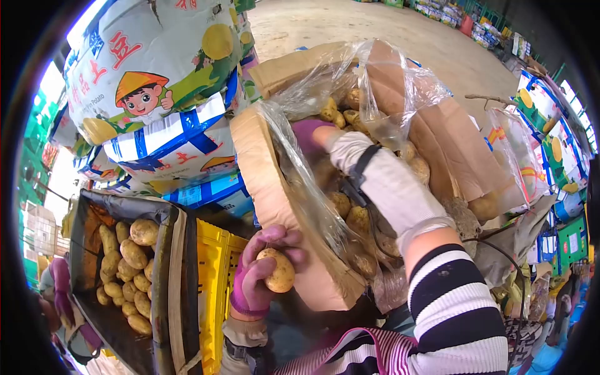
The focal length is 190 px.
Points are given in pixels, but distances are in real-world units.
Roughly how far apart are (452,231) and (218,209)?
68.0 centimetres

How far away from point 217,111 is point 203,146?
89 mm

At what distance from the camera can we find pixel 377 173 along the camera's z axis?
273 millimetres

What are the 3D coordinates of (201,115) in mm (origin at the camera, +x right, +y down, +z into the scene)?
(-216, -174, 315)

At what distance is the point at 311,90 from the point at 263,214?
0.295 meters

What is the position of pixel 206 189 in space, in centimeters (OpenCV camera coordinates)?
(-34.7, -4.5, 58.7)

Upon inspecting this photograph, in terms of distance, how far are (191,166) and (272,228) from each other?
32.6 cm

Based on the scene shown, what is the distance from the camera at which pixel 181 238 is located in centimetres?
26.2

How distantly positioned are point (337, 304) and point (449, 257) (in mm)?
190

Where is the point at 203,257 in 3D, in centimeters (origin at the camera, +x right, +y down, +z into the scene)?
(-22.6, 11.9, 35.7)

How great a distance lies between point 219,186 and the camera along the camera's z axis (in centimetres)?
58.7

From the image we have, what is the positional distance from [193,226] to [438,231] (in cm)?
37.3

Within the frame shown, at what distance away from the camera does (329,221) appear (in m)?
0.373

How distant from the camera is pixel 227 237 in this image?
44.1 centimetres

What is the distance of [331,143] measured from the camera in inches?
13.30

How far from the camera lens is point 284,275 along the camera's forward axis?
25.2 cm

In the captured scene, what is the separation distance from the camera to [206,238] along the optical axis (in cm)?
35.4

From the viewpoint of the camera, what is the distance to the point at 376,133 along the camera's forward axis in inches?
18.24
